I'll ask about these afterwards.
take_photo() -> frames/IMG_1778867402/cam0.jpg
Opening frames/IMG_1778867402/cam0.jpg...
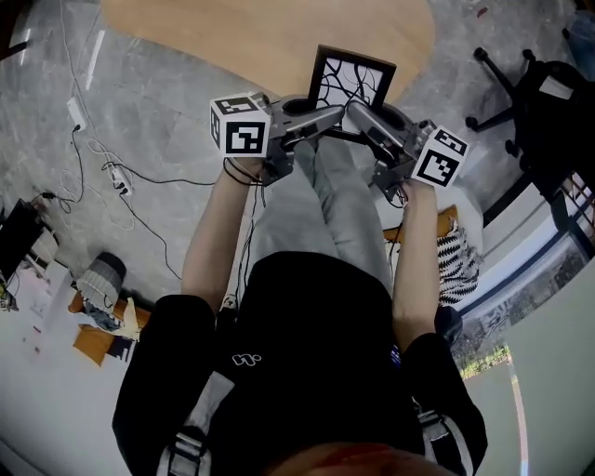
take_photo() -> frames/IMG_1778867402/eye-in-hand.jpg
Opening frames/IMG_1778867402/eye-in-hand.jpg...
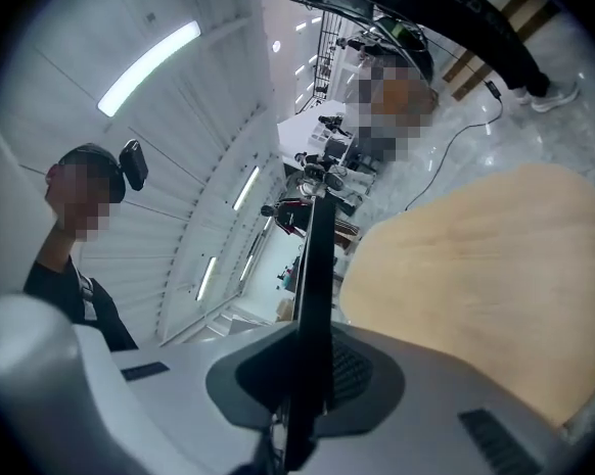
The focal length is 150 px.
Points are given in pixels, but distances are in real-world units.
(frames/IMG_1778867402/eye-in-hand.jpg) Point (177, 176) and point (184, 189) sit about 27 centimetres from each other.
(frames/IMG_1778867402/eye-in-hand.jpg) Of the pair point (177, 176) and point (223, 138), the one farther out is point (223, 138).
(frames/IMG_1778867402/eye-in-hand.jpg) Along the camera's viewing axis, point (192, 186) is 221 centimetres out.
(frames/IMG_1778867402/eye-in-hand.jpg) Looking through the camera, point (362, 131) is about 234 centimetres away.
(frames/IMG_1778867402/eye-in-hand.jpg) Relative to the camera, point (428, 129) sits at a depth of 119 centimetres.
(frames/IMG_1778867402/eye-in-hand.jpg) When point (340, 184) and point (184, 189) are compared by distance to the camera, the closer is point (184, 189).
